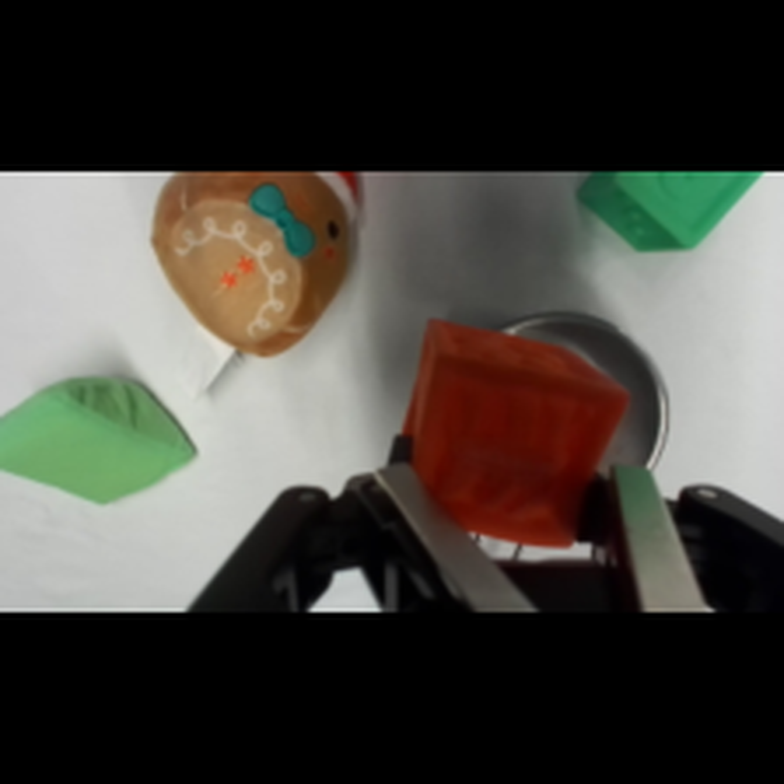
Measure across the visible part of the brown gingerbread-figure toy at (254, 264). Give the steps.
True size ≈ 8.9 cm
Edges: (162, 264), (348, 264)
Size in the image = 348 - 162 = 186 px
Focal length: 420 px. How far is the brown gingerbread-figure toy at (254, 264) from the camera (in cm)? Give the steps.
Distance = focal length * true size / size in the image = 420 * 8.9 / 186 = 20.1 cm
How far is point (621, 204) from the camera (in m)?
0.219
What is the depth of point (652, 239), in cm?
22.5
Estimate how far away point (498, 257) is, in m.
0.264
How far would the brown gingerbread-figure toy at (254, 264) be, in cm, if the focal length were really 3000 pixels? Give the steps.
Distance = focal length * true size / size in the image = 3000 * 8.9 / 186 = 143.5 cm
